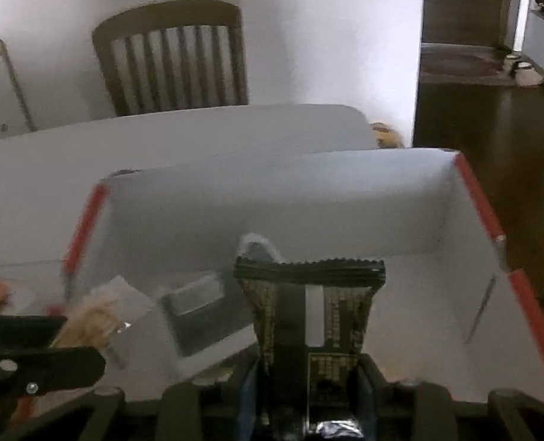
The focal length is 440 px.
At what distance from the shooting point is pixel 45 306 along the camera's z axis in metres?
0.380

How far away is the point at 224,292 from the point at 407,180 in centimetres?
16.4

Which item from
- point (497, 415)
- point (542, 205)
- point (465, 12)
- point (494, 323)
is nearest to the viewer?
point (497, 415)

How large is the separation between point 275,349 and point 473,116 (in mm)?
2289

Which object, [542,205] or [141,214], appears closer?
[141,214]

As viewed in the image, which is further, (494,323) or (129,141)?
(129,141)

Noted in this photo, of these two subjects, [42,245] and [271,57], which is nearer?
[42,245]

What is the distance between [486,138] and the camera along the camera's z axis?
192.7 cm

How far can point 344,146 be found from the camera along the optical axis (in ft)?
1.745

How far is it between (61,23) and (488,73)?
2.382 meters

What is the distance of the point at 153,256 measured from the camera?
1.257ft

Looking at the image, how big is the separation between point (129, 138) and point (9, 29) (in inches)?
39.23

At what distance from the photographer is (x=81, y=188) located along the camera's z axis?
52.6cm

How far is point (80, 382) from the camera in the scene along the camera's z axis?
164 millimetres

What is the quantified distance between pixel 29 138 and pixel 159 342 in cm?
51.5

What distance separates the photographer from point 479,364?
0.277 metres

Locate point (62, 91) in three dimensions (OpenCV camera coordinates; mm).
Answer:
(-703, -441, 1323)

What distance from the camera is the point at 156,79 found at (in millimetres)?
1294

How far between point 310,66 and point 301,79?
0.050 m

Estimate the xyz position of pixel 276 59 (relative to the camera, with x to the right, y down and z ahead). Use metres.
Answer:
(0.007, -0.490, 1.286)

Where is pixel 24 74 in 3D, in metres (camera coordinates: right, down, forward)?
(-0.839, -0.504, 1.268)

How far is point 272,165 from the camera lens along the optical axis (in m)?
0.333

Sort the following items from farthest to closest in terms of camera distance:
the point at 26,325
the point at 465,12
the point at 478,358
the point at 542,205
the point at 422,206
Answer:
the point at 465,12, the point at 542,205, the point at 422,206, the point at 478,358, the point at 26,325
